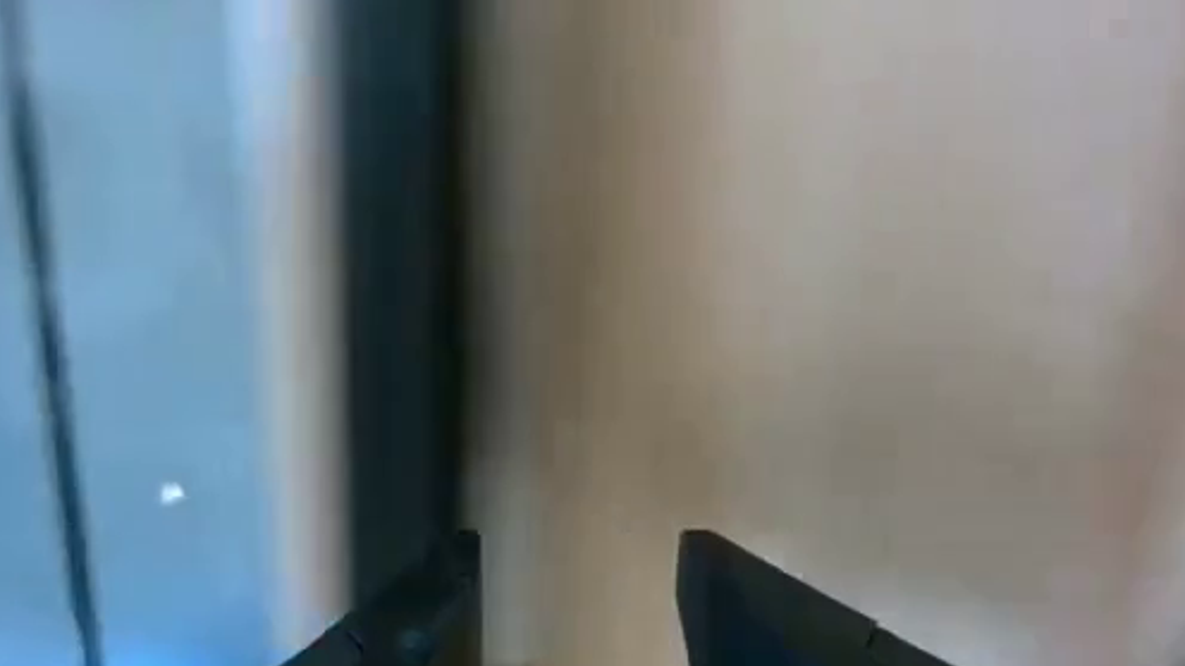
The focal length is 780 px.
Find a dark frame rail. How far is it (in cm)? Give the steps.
Pixel: (400, 266)
Edges: (345, 301), (462, 300)
Apparent size = √((462 − 345)² + (301 − 300)²) = 117 px
True size ≈ 1.7 cm
Depth = focal length × true size ÷ apparent size = 780 × 1.7 ÷ 117 = 11.3 cm
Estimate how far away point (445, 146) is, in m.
0.11
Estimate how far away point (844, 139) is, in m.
0.09
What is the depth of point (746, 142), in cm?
9.7
